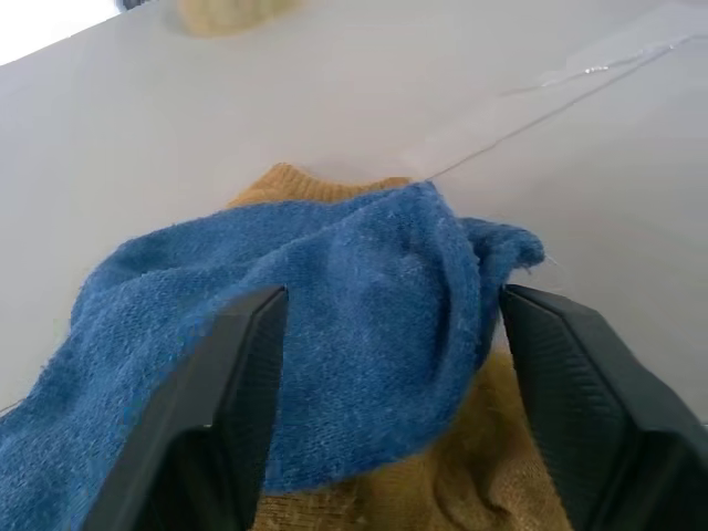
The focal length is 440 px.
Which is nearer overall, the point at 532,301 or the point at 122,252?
the point at 532,301

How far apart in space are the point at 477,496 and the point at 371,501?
2.5 centimetres

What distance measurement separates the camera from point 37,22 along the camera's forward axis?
1.629 feet

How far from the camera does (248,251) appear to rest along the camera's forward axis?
0.170m

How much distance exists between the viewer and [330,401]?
9.9 centimetres

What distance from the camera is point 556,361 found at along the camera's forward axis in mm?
75

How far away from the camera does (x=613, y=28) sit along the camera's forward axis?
0.240 m

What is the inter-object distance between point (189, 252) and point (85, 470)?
90 millimetres

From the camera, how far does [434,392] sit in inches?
3.58

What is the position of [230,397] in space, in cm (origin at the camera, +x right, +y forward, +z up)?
(-1.8, 6.4, -1.9)

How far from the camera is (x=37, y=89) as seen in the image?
416 mm

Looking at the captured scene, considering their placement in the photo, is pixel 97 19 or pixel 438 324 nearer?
pixel 438 324

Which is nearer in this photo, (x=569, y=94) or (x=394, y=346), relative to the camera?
(x=394, y=346)

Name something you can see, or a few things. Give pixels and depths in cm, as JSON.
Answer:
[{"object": "blue sock", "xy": [331, 299], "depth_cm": 12.1}, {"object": "mustard-yellow sock", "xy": [487, 487], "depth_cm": 10.0}]

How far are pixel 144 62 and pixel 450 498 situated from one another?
42.0cm

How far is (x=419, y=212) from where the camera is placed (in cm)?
12.0

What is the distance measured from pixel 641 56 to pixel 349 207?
0.589 ft

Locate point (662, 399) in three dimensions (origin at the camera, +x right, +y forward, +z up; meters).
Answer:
(0.044, 0.061, -0.019)
